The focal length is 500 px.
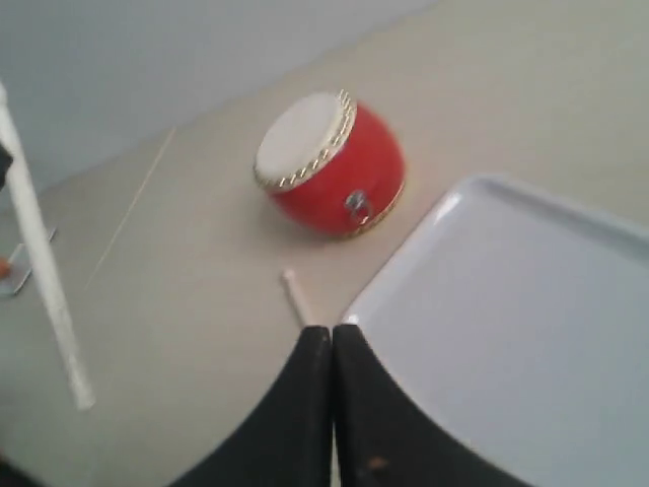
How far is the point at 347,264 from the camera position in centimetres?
48.4

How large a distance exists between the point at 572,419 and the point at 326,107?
1.028ft

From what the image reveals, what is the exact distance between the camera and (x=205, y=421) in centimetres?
48.9

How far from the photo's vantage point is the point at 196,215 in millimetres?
767

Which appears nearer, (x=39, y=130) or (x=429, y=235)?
(x=429, y=235)

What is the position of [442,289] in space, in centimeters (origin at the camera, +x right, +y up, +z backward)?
(9.3, -5.2, -39.2)

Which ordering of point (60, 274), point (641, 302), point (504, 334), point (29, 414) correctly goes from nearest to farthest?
point (641, 302) → point (504, 334) → point (29, 414) → point (60, 274)

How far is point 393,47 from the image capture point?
66.9cm

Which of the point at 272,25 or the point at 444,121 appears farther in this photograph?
the point at 272,25

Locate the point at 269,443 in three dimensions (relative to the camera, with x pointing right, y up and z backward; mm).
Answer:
(-8, -31, -71)

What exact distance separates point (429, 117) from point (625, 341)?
0.309 m

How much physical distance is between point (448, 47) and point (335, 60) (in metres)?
0.220

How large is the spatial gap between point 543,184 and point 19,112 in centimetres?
107.7

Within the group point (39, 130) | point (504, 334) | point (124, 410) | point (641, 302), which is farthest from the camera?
point (39, 130)

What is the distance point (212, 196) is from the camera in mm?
769

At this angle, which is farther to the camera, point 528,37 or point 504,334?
point 528,37

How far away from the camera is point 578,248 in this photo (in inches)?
13.36

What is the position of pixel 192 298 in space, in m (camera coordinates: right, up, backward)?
(-0.166, -0.096, -0.636)

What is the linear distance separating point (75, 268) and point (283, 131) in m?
0.681

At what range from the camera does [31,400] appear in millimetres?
780

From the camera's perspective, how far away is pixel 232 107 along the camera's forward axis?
0.923 meters

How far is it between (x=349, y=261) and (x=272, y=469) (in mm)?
421

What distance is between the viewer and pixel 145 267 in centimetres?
77.6
